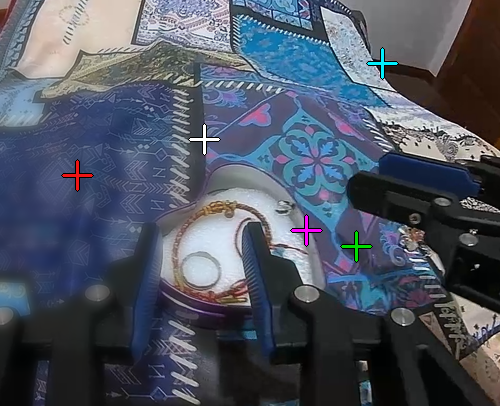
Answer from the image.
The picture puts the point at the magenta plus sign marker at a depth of 194 mm.
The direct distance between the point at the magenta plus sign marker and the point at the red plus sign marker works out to 150 mm.
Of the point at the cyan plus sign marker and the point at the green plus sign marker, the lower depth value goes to the point at the green plus sign marker.
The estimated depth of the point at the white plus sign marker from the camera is 246 mm.
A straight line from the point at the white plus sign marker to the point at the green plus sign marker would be 144 mm long.
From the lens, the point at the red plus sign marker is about 191 mm away.
